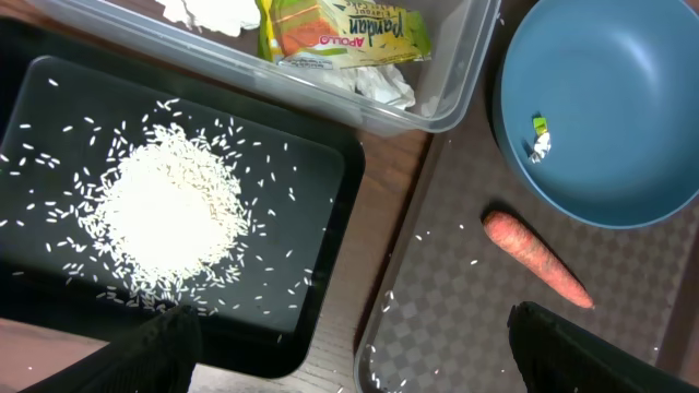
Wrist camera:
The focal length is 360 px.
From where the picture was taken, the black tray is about 27 centimeters away.
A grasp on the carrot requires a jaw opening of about 2 centimeters.
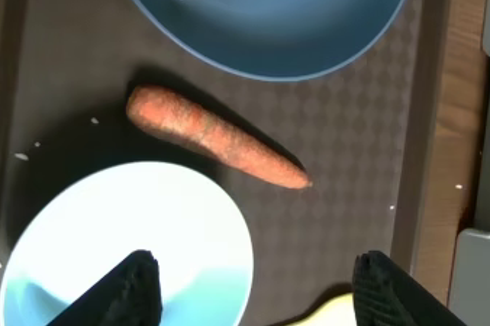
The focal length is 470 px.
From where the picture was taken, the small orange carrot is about 25 centimeters away.
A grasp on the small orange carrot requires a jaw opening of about 2 centimeters.
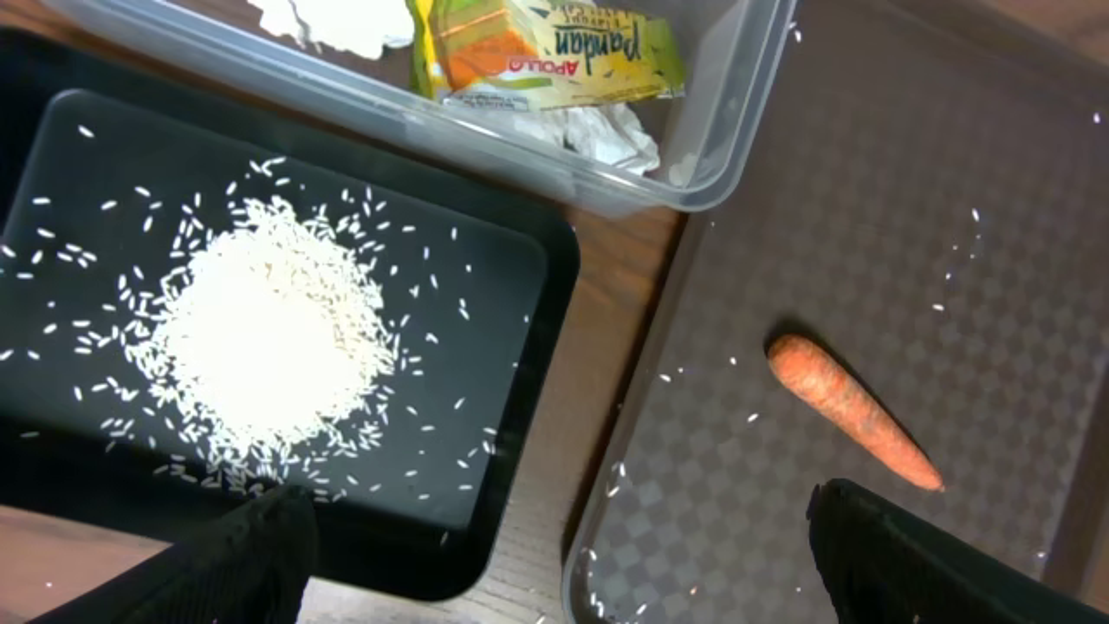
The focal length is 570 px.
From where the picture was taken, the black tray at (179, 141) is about 27 centimeters away.
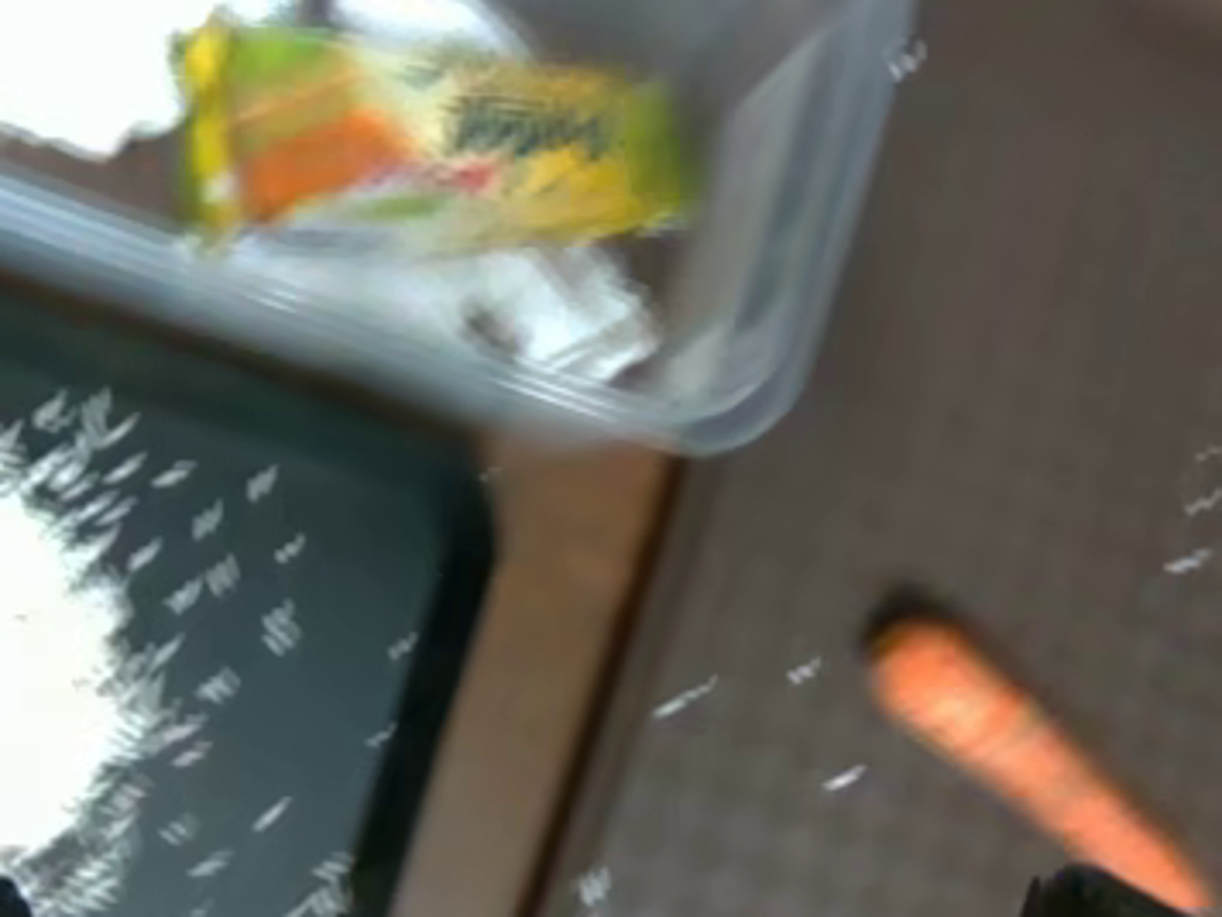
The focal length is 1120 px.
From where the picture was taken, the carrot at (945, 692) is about 32 centimeters away.
